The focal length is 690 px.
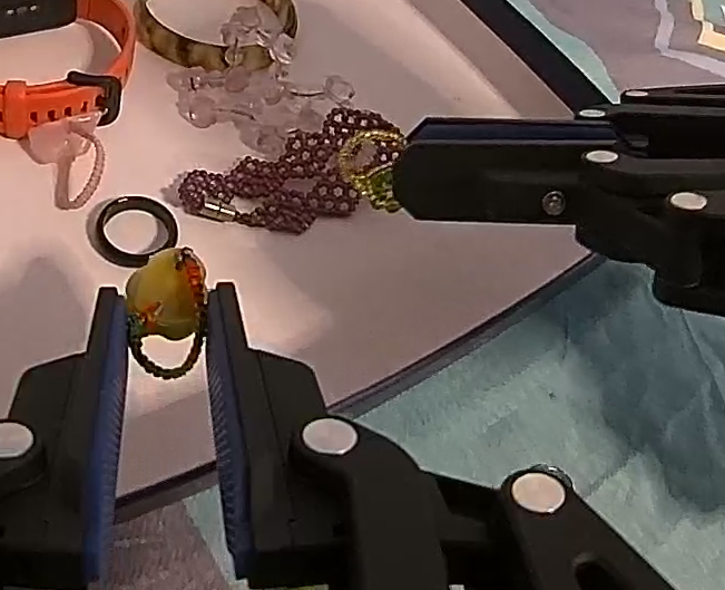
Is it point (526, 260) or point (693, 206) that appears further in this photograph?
point (526, 260)

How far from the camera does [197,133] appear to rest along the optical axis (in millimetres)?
206

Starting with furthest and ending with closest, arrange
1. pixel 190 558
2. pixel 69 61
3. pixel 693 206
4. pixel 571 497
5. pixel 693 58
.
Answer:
pixel 693 58 → pixel 69 61 → pixel 190 558 → pixel 693 206 → pixel 571 497

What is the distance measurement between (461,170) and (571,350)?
0.086 m

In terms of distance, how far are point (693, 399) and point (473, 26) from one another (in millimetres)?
171

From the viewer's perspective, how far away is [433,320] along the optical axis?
20.0 centimetres

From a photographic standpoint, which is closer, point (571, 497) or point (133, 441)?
point (571, 497)

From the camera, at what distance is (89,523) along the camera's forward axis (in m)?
0.073

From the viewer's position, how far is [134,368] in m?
0.162

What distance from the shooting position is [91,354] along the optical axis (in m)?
0.097

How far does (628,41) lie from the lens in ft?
1.081

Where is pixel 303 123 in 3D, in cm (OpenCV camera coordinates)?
(-1.8, -5.4, 21.0)

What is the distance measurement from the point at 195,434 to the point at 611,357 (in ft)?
0.441

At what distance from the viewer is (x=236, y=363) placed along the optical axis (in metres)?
0.100

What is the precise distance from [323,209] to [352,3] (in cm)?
11.6

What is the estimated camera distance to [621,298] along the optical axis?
0.232m

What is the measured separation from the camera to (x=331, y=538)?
7.8 cm

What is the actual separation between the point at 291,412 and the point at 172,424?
0.245 feet

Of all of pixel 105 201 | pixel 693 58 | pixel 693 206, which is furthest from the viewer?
pixel 693 58

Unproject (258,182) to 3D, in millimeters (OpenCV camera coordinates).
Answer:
(-31, -34, 201)

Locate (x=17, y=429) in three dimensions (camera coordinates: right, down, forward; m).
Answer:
(-0.042, 0.019, 0.078)

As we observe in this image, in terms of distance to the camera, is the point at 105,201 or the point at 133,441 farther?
the point at 105,201

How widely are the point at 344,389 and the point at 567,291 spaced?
0.089 meters
